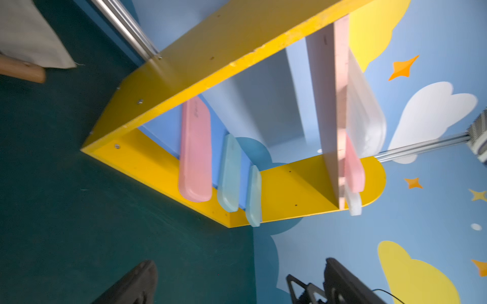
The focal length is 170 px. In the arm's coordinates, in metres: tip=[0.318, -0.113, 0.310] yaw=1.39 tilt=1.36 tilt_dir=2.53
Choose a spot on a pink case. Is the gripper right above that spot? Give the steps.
Pink case: pixel (195, 184)
Going straight down, the gripper lands at: (20, 280)
Offset right in the picture ≈ 0.100 m
Offset up in the picture ≈ 0.133 m
Picture right, in the arm's axes = (cos(yaw), sin(yaw)) = (cos(1.39), sin(1.39)) = (0.180, 0.984)
Picture up, in the arm's axes = (-sin(yaw), cos(yaw)) = (-0.984, 0.180)
Move = offset right × picture right + offset up × picture up = 0.100 × (0.180, 0.984) + 0.133 × (-0.984, 0.180) = (-0.113, 0.122) m
Target = tip + move = (0.318, -0.113) + (-0.113, 0.122) = (0.205, 0.009) m
Length of the move = √((-0.113)² + 0.122²) = 0.166 m
Lined up (within 0.02 m)? 0.166 ≥ 0.02, so no
